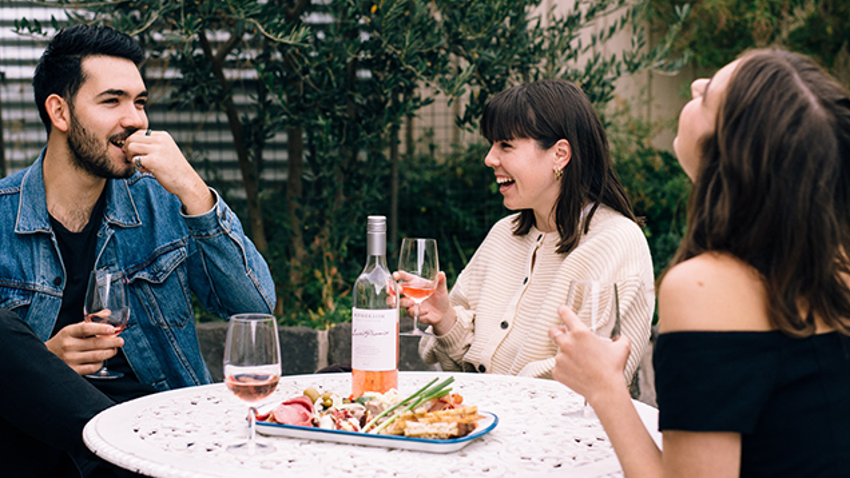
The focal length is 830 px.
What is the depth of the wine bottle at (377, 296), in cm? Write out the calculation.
Edges: (375, 216), (374, 392)
Actual size ≈ 36.7 cm
Apparent size = sqrt((375 - 374)^2 + (392 - 216)^2) = 176 px
Depth = focal length * actual size / apparent size = 830 * 36.7 / 176 = 173.1 cm
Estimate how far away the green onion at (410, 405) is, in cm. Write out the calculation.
Edges: (365, 432), (452, 377)
Actual size ≈ 19.2 cm
Apparent size = sqrt((452 - 365)^2 + (432 - 377)^2) = 103 px
Depth = focal length * actual size / apparent size = 830 * 19.2 / 103 = 154.7 cm
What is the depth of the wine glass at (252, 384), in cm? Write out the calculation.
Edges: (252, 314), (252, 455)
Actual size ≈ 24.6 cm
Apparent size = 455 - 314 = 141 px
Depth = focal length * actual size / apparent size = 830 * 24.6 / 141 = 144.8 cm
